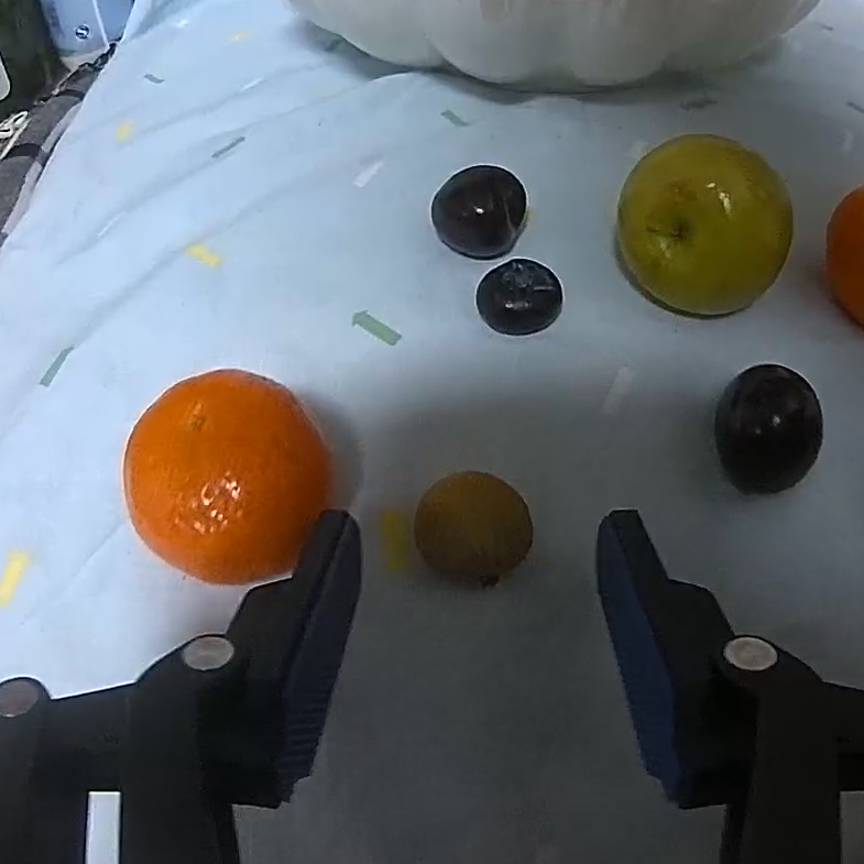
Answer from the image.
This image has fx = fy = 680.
object width the brown fruit: 0.024 m
